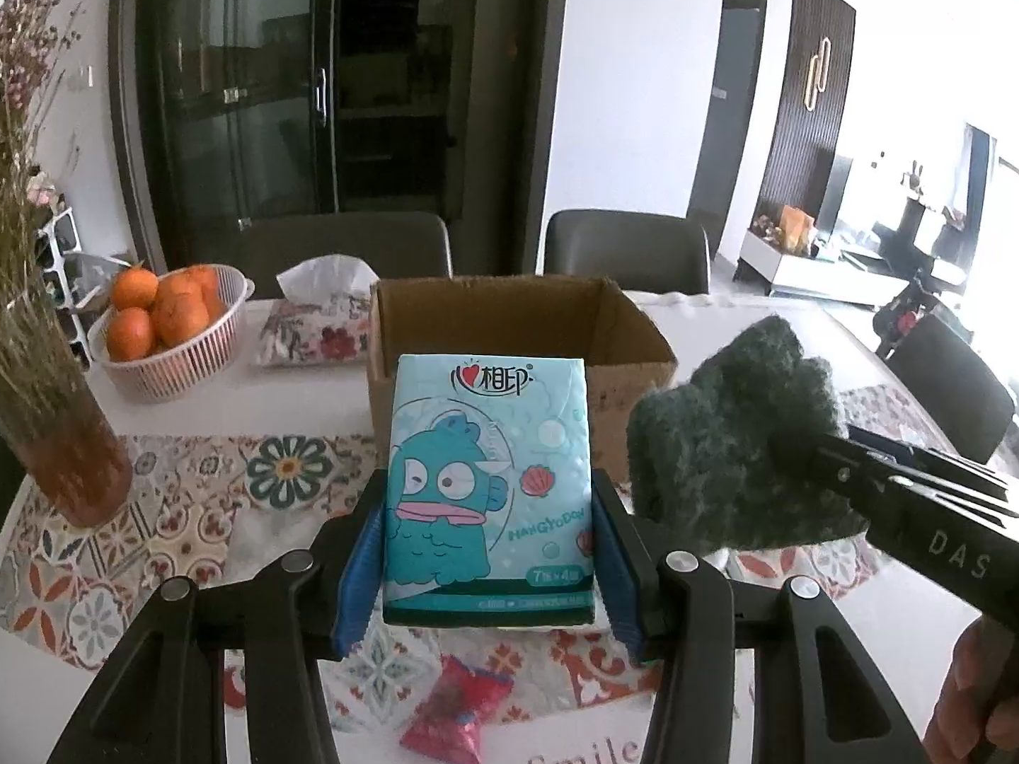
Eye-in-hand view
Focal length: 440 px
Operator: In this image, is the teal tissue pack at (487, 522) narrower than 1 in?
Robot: no
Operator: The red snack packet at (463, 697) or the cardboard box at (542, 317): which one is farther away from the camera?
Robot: cardboard box
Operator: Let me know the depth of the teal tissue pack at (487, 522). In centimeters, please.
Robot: 9.7
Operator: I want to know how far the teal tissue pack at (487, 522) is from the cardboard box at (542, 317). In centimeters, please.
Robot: 35.4
